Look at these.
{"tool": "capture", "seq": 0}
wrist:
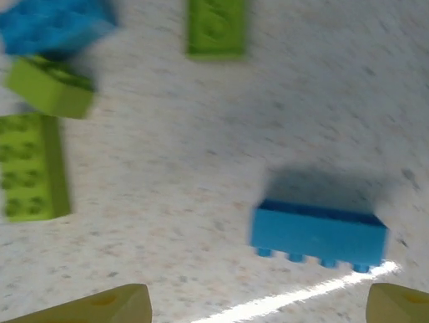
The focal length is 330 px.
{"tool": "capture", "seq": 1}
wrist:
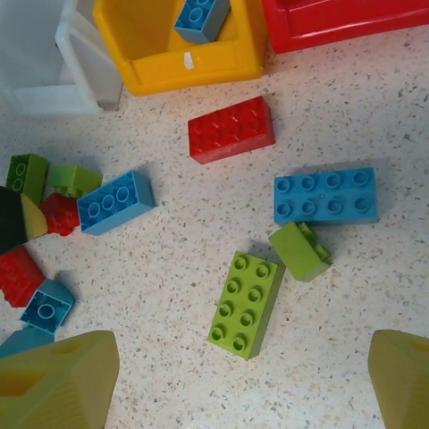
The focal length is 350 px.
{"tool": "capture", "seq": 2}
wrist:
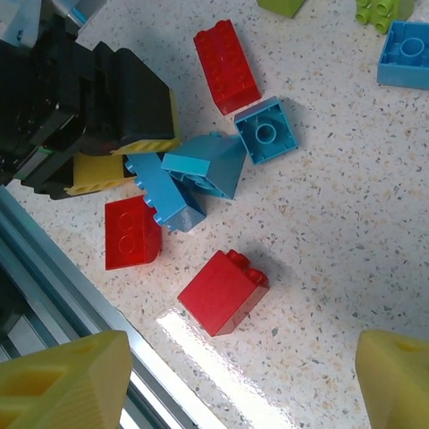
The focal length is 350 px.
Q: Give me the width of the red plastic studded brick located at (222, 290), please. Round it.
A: approximately 5 cm
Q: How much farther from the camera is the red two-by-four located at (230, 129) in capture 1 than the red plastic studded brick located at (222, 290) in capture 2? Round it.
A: 6 cm
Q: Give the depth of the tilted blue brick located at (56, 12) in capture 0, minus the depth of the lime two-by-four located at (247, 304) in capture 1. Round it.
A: -5 cm
